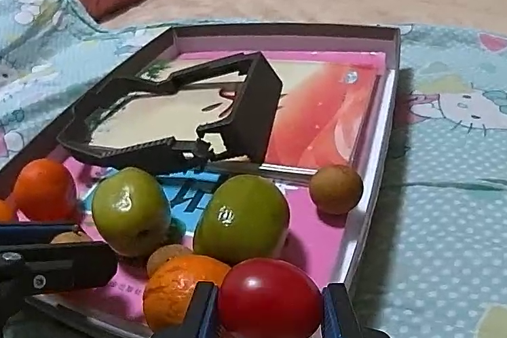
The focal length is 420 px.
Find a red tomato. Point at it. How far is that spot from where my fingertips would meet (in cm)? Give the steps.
Where the fingertips would meet: at (278, 302), depth: about 12.9 cm
Red tomato: at (271, 301), depth: about 10.7 cm
Ahead = object depth - fingertip depth = 10.7 - 12.9 = -2.2 cm
Right of the fingertips: about -0.2 cm
Down from the fingertips: about -0.6 cm
Distance = sqrt(ahead^2 + right^2 + down^2) = sqrt((-2.2)^2 + (-0.2)^2 + (-0.6)^2) = 2.3 cm
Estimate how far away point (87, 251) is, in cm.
15.3
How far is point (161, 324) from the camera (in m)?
0.14
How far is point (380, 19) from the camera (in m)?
0.45
